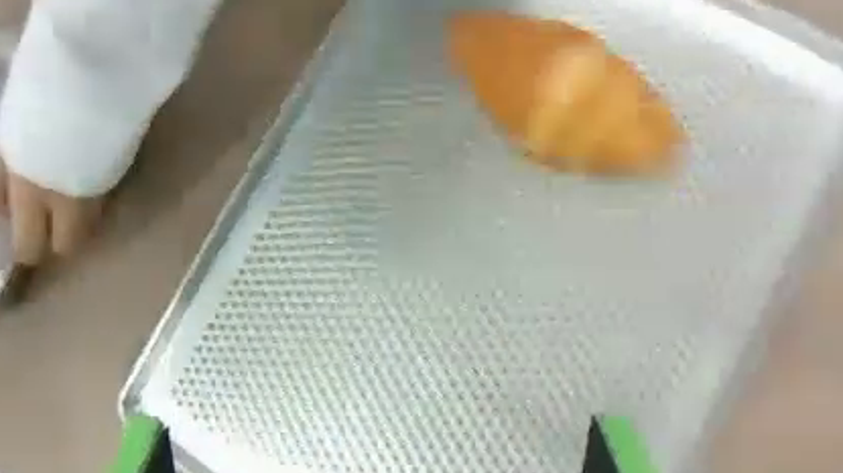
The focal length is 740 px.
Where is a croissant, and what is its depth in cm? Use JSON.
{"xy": [577, 108], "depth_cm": 36.0}
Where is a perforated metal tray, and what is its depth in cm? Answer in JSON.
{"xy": [407, 317], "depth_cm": 41.1}
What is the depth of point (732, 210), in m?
0.366
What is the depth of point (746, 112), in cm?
37.3
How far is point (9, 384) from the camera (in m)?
0.495
